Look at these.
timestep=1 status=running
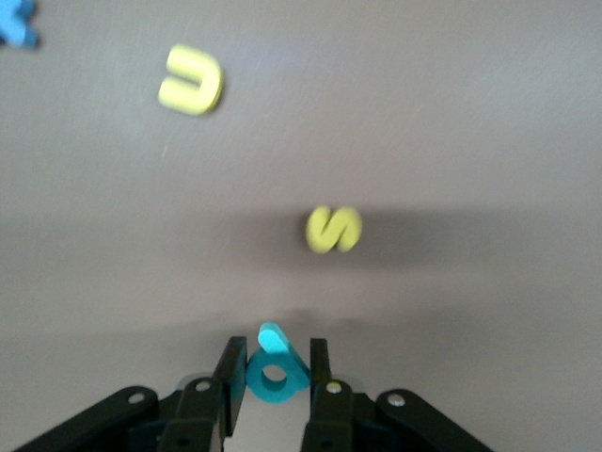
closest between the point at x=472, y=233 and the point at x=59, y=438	The point at x=59, y=438.
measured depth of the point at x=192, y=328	7.5 inches.
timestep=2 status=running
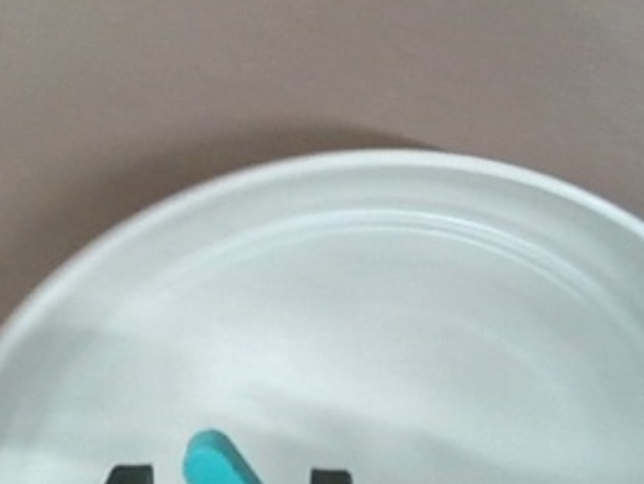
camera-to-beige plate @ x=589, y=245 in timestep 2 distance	7.7 inches.
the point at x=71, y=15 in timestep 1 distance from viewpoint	6.3 inches.
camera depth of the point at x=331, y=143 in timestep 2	7.9 inches.
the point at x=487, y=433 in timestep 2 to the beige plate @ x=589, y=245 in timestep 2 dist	2.0 inches.
